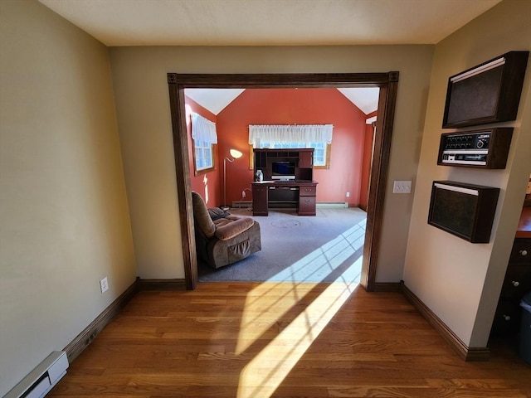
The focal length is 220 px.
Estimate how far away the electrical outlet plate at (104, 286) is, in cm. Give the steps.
Opposite edges: (103, 277), (105, 292)
Physical span ≈ 11.9 cm
Span in the image = √((105 − 103)² + (292 − 277)²) = 15 px
Distance from the camera = focal length × physical span / span in the image = 220 × 11.9 / 15 = 174.5 cm
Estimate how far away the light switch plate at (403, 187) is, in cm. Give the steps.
Opposite edges: (393, 186), (411, 186)
Physical span ≈ 17.5 cm
Span in the image = 411 − 393 = 18 px
Distance from the camera = focal length × physical span / span in the image = 220 × 17.5 / 18 = 213.9 cm
